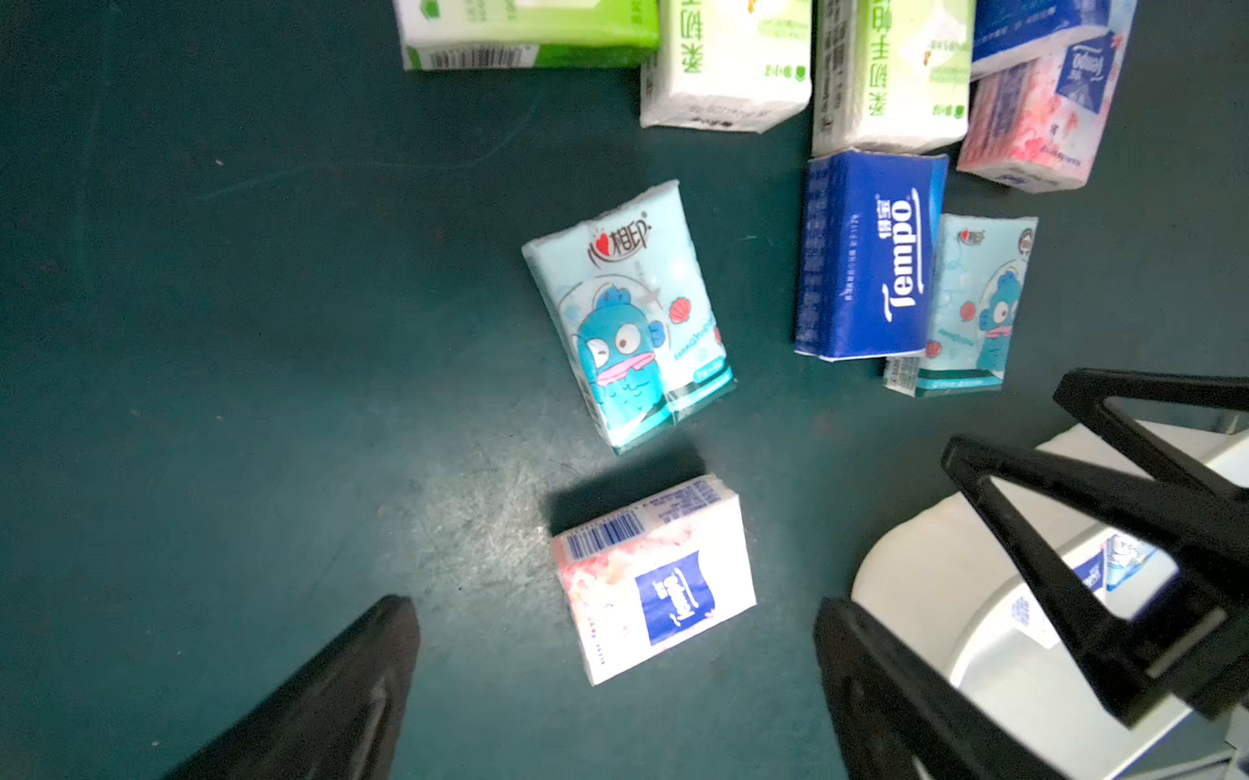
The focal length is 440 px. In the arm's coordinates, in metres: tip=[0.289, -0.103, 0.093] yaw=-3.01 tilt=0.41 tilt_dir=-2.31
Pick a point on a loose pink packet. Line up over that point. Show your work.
Loose pink packet: pixel (652, 577)
Where the gripper would land: (552, 472)
Error right in the image ≈ 0.030 m
Error up in the image ≈ -0.031 m
Image right, in the arm's axes = (cos(yaw), sin(yaw)) = (cos(-3.01), sin(-3.01)) = (-0.991, -0.131)
Image up, in the arm's axes = (-sin(yaw), cos(yaw)) = (0.131, -0.991)
Move = error right * image right + error up * image up = 0.030 * (-0.991, -0.131) + (-0.031) * (0.131, -0.991) = (-0.034, 0.027) m
Goal = tip + move = (0.289, -0.103) + (-0.034, 0.027) = (0.255, -0.076) m
Distance to move = sqrt((-0.034)^2 + 0.027^2) = 0.043 m
Lined up before moving (within 0.02 m)? 0.043 >= 0.02, so no
